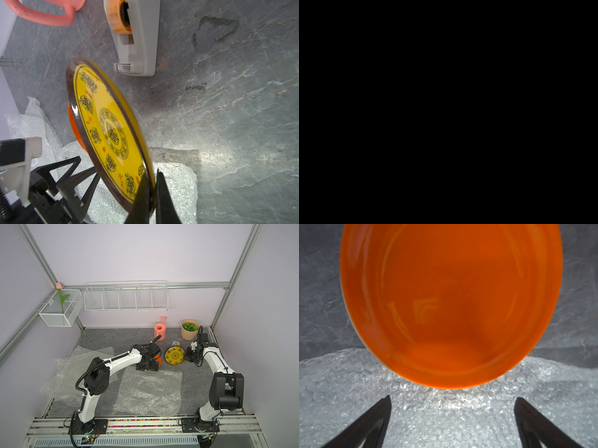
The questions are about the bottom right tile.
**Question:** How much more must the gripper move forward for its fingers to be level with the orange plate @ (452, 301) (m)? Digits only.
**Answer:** 0.046

